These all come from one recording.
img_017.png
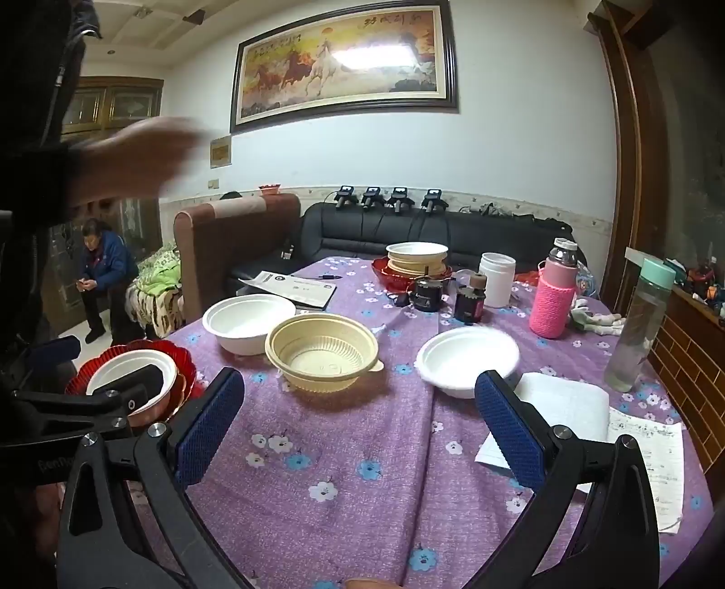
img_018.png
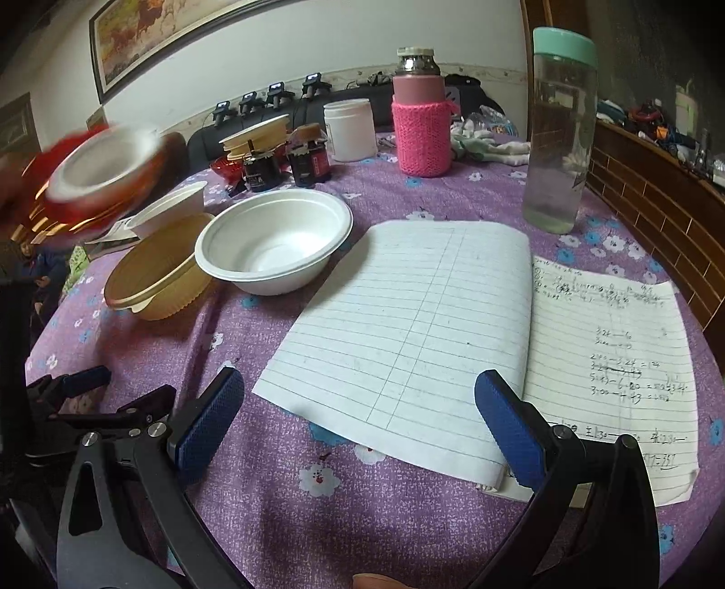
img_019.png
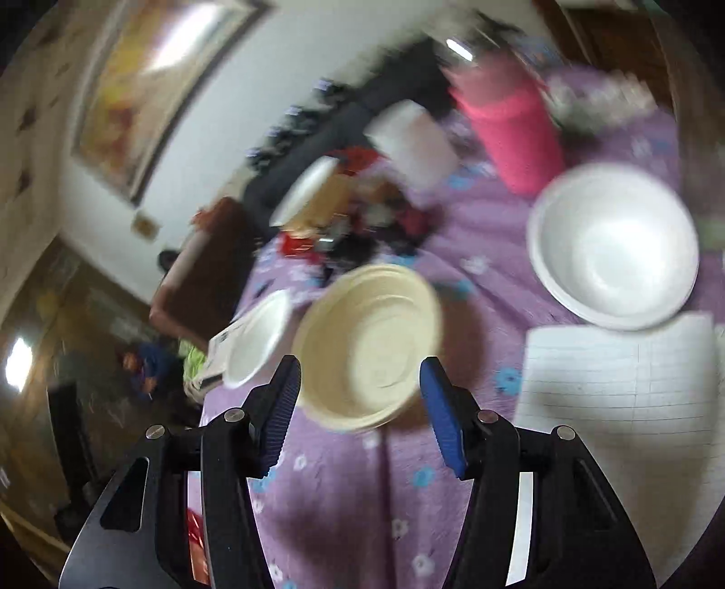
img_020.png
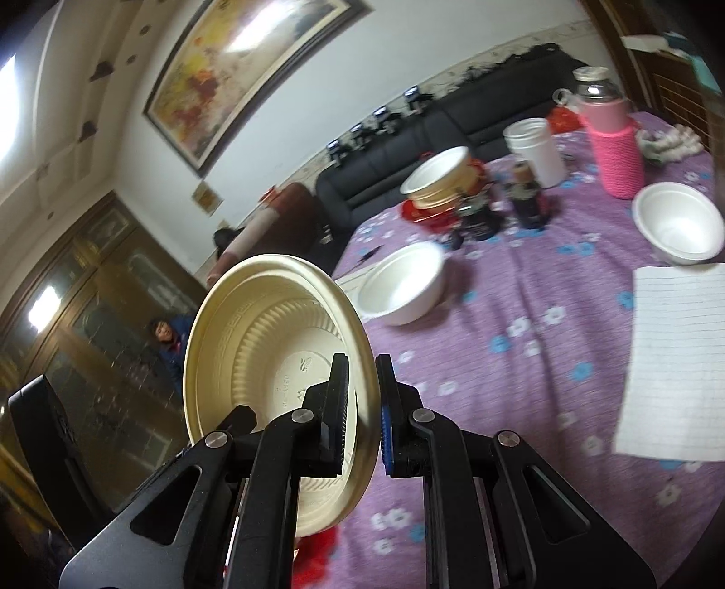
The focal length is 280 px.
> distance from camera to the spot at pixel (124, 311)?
Approximately 2159 millimeters
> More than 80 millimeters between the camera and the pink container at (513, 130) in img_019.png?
Yes
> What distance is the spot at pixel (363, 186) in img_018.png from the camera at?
Approximately 347 millimeters
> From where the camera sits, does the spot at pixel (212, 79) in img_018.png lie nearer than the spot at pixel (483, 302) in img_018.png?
No
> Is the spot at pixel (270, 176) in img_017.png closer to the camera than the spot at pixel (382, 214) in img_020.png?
No
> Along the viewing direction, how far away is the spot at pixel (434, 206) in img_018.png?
Approximately 285 millimeters
